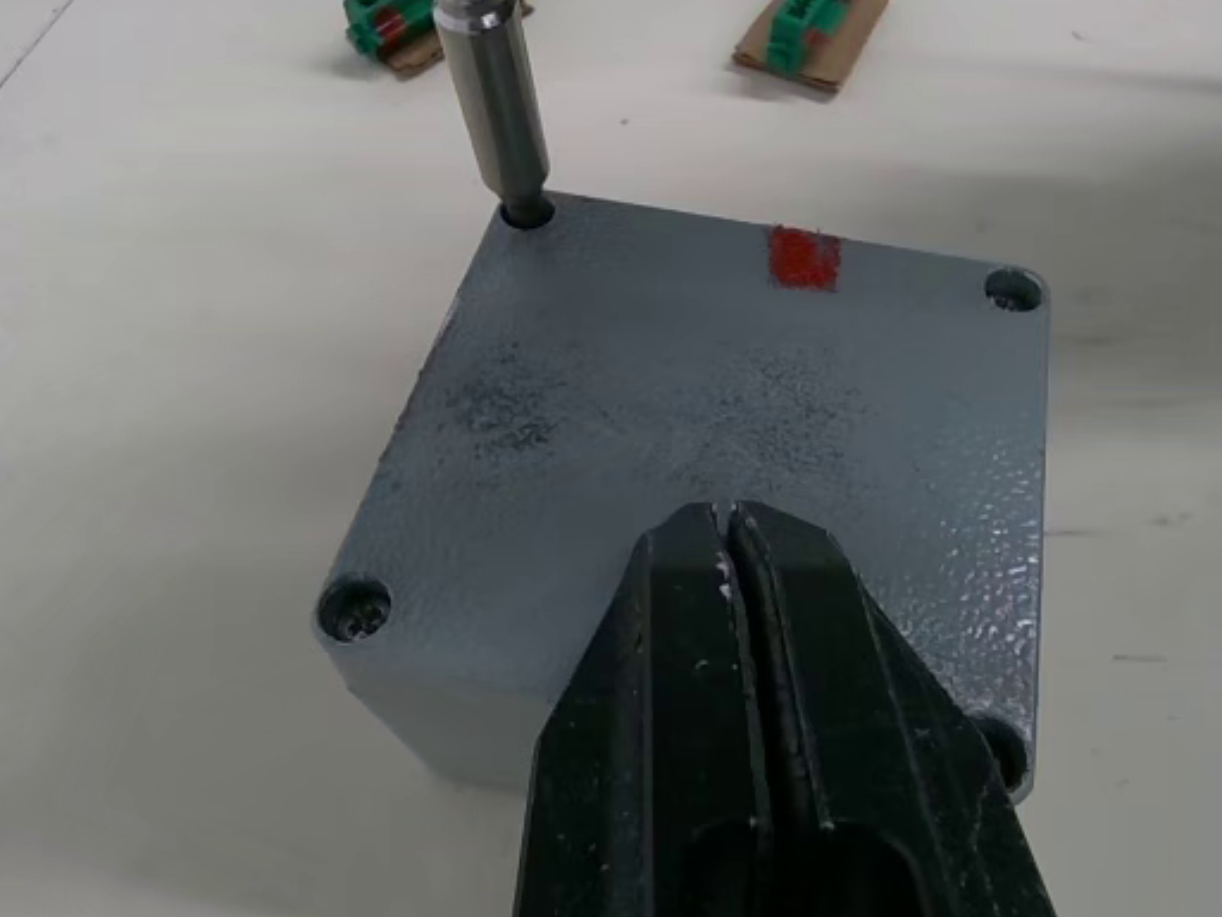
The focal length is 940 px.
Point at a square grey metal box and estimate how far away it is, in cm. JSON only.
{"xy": [625, 367], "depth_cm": 11.1}
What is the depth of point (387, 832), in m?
0.130
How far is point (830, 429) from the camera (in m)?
0.106
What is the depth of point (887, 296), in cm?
11.6
